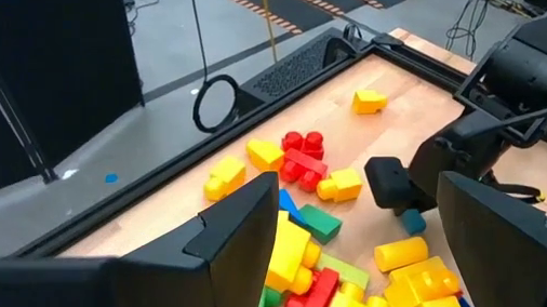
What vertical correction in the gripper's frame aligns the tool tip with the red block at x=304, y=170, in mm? 162 mm down
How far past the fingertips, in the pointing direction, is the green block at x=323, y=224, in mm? 279 mm
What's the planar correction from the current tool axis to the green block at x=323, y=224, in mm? 13 mm to the left, 204 mm down
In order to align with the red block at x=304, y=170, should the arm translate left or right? Left
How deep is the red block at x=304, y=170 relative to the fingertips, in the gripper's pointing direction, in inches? 13.7 in
